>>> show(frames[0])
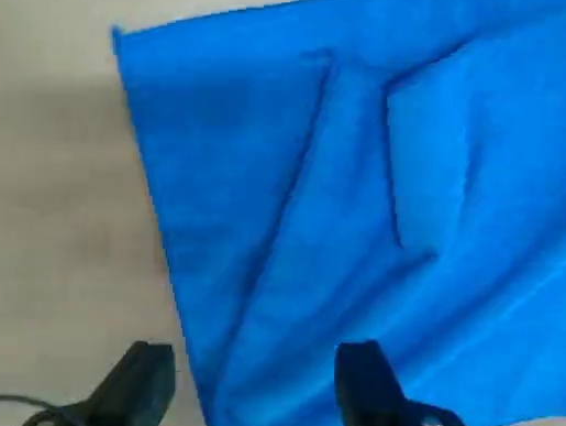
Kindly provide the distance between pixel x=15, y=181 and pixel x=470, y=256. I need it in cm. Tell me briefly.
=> ~29 cm
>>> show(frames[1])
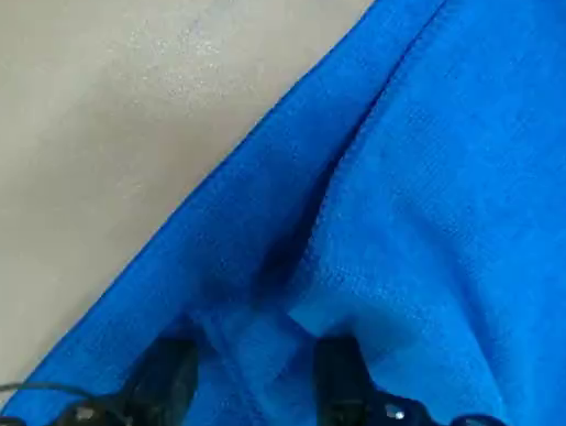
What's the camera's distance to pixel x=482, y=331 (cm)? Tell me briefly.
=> Approximately 18 cm.
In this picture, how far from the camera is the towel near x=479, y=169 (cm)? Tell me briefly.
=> 17 cm.
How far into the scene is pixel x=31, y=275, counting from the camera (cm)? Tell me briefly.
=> About 16 cm.
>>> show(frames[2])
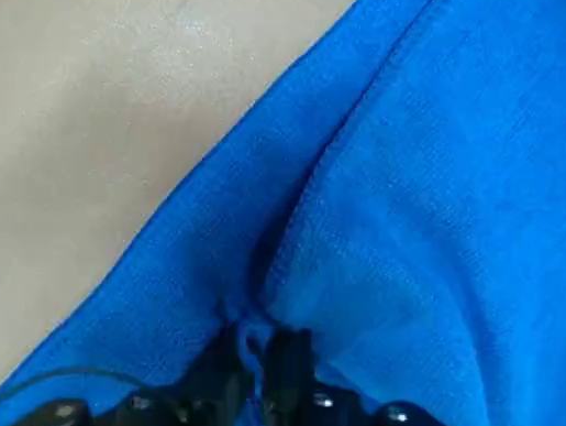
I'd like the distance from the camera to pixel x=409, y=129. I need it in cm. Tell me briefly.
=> 16 cm from the camera.
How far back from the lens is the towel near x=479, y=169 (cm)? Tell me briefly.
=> Somewhere near 17 cm.
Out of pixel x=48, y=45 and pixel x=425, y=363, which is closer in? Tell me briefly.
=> Pixel x=48, y=45 is nearer.
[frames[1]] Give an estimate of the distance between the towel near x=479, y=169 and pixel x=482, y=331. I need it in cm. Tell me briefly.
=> Best guess: 7 cm.
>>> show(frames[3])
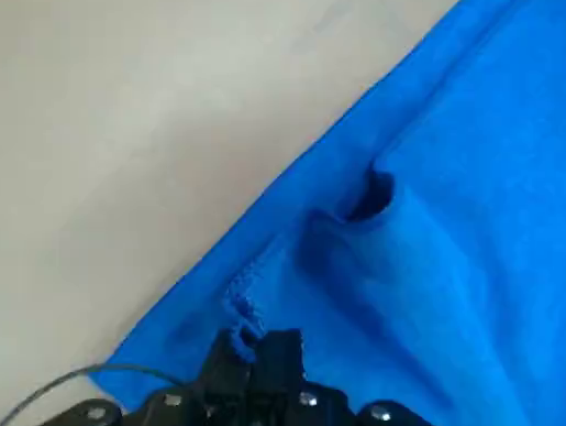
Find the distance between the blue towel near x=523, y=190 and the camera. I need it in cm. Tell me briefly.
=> It's roughly 22 cm from the lens.
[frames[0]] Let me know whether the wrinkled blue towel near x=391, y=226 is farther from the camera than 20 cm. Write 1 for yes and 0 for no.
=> 1
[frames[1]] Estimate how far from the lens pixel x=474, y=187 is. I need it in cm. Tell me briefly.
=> Its depth is about 17 cm.
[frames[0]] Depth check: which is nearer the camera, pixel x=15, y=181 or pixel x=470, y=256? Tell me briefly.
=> Looks like pixel x=15, y=181.
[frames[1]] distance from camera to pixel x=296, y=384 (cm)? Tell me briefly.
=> Roughly 17 cm.
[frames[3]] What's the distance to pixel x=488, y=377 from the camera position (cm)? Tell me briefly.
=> Roughly 22 cm from the viewpoint.
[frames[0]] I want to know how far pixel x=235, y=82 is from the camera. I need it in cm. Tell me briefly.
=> That's 23 cm.
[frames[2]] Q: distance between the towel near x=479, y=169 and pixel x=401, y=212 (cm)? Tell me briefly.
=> About 4 cm, straight-line.
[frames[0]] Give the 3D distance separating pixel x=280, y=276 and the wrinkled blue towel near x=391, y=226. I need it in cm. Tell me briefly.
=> My estimate is 8 cm.
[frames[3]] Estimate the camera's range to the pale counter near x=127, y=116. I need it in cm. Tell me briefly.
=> Depth: 20 cm.
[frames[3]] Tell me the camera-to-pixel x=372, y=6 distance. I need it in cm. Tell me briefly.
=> 20 cm from the camera.
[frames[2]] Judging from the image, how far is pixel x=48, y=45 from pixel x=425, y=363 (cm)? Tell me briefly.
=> approx 18 cm
